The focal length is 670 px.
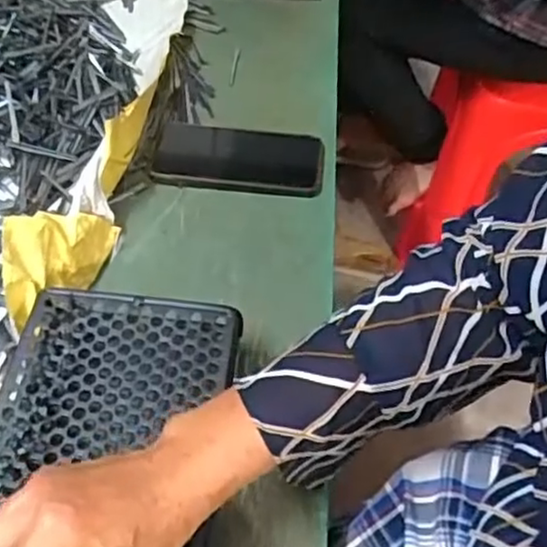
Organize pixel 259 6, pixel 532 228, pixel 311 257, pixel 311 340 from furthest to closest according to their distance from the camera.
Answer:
pixel 259 6 → pixel 311 257 → pixel 311 340 → pixel 532 228

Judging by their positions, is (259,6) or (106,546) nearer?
(106,546)

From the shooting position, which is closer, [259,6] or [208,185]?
[208,185]

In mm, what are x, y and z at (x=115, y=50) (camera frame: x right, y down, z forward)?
(-186, -262, 745)

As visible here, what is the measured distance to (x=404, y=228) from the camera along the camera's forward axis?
1.30 m

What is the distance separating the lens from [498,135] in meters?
1.04

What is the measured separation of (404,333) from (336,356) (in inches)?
1.55

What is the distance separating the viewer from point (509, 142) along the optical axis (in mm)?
1046

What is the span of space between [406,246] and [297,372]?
3.216ft

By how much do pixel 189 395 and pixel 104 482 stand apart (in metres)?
0.11

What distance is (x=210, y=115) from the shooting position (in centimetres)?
69.9

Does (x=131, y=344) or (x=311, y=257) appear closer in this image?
(x=131, y=344)

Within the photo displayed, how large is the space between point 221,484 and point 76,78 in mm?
491

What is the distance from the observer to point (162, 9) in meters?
0.79

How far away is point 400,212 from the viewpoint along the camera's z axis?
4.184 ft

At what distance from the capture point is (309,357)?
381 mm

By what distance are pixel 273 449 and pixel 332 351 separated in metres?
0.06

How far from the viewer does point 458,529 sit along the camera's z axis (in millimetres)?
469

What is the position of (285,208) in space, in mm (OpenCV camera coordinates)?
(11, -62, 626)

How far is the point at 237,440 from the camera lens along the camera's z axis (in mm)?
356

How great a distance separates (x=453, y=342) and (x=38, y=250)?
309mm

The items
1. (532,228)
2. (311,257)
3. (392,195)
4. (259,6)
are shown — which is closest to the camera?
(532,228)

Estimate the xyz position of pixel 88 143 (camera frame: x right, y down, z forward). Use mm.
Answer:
(-183, -128, 633)
